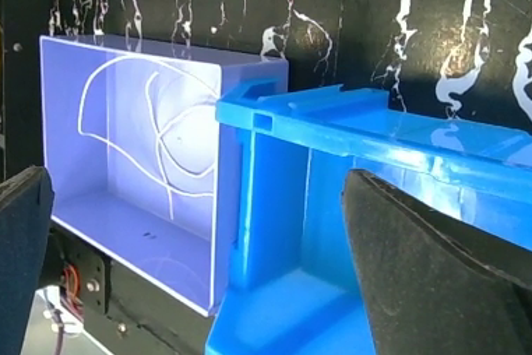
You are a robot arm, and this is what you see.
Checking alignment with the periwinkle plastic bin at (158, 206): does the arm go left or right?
left
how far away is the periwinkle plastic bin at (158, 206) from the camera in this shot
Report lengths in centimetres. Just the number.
49.8
